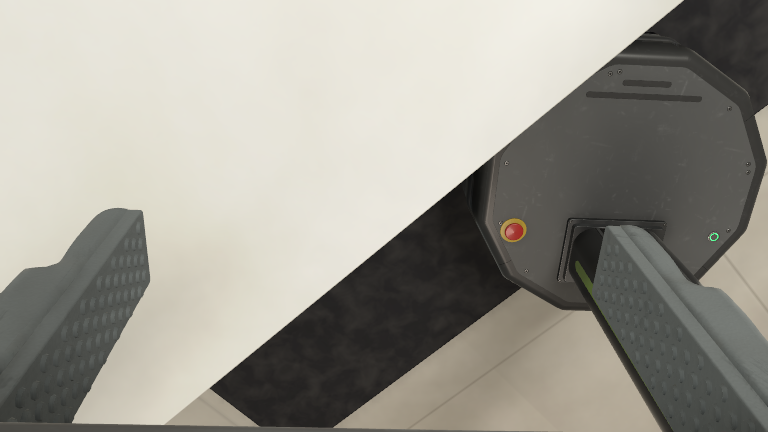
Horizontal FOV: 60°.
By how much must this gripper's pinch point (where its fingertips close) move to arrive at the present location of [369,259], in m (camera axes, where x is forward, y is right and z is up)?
(1.344, -0.031, -0.090)

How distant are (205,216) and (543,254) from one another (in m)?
0.763

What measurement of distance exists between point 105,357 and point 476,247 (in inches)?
55.03

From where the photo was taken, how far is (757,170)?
1.165 m

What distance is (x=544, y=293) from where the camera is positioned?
125.7cm

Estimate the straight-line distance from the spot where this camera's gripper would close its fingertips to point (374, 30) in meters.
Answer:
0.420

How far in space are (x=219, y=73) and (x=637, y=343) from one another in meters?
0.485

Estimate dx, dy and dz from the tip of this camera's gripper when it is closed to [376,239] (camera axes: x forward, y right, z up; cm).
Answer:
(46.9, -0.5, -1.3)

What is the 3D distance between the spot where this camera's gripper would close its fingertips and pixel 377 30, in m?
0.420

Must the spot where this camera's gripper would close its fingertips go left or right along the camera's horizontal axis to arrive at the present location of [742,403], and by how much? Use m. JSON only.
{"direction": "right", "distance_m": 0.058}

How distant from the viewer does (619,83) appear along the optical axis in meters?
1.091

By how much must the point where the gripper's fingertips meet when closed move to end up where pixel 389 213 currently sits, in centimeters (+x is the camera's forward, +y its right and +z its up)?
(45.8, 0.7, 1.1)

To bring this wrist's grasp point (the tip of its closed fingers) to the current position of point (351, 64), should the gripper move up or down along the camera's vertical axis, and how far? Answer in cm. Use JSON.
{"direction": "up", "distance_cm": 13.8}

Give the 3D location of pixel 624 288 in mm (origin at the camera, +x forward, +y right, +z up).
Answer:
(148, 54, -16)

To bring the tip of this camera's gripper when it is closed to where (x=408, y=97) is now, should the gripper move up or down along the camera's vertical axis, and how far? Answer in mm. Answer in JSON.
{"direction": "up", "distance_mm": 112}

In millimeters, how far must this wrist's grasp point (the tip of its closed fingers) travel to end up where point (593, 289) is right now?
56

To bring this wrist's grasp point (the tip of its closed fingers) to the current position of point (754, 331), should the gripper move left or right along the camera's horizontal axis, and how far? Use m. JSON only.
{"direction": "right", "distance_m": 0.070}

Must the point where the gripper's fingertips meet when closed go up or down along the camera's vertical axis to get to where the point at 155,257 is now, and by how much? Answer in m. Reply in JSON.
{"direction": "down", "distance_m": 0.030}

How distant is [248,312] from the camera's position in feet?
2.170

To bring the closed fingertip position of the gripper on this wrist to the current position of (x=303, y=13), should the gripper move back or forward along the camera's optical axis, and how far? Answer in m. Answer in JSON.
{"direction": "forward", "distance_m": 0.379}
